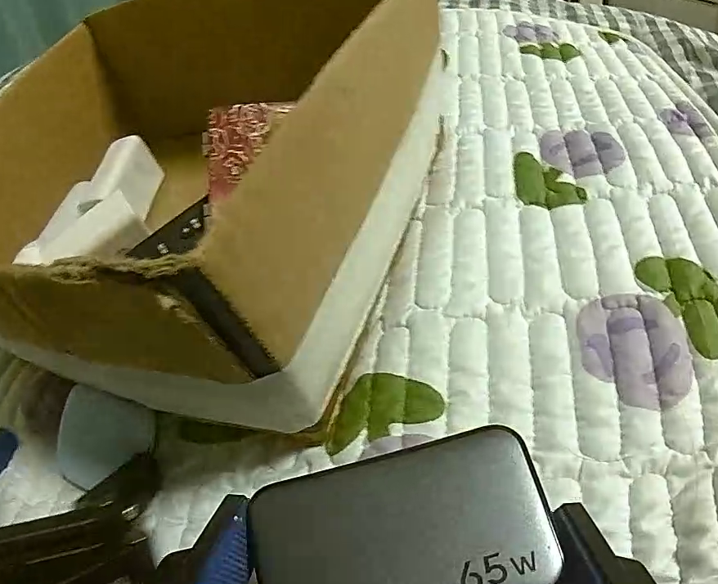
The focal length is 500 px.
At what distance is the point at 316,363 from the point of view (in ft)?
0.492

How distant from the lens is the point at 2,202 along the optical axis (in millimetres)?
229

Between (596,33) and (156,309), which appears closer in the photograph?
(156,309)

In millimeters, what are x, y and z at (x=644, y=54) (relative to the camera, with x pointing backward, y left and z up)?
(-300, -201, 185)

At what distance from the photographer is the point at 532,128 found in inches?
10.09

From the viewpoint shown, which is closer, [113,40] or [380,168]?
[380,168]

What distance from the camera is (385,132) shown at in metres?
0.162

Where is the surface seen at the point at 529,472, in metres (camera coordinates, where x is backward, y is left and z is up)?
(-0.098, -0.036, -0.038)

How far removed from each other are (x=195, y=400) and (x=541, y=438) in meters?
0.113

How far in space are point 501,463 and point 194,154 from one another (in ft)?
0.890

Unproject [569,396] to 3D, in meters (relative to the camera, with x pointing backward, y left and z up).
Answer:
(-0.157, -0.071, -0.034)

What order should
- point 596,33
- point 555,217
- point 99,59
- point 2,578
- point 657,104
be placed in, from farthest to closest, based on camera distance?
point 596,33 → point 99,59 → point 657,104 → point 555,217 → point 2,578

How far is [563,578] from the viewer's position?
3.38 inches

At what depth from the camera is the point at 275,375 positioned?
134mm

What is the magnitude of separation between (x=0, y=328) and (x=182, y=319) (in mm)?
103

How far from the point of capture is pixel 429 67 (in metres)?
0.194

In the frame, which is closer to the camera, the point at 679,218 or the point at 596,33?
the point at 679,218

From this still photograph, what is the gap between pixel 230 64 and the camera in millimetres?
261

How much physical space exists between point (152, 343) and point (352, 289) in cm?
6.7

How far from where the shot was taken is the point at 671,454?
0.425 feet

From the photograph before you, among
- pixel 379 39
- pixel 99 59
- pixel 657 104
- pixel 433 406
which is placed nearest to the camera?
pixel 379 39

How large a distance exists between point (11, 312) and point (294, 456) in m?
0.113

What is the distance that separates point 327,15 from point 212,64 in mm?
80
